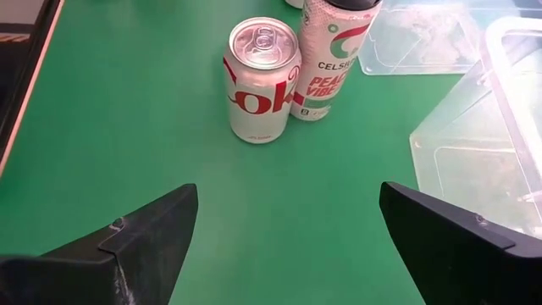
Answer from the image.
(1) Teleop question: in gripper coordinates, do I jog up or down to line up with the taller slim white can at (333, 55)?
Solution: up
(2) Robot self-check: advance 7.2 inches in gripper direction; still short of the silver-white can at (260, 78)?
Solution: no
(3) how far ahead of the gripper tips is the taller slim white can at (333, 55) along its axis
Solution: around 14.4 centimetres
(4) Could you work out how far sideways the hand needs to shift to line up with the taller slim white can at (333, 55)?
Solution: right: 4.2 centimetres
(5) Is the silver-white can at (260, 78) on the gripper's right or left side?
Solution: left
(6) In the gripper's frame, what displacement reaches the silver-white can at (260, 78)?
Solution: left: 1.8 centimetres, then up: 3.5 centimetres, then forward: 12.0 centimetres
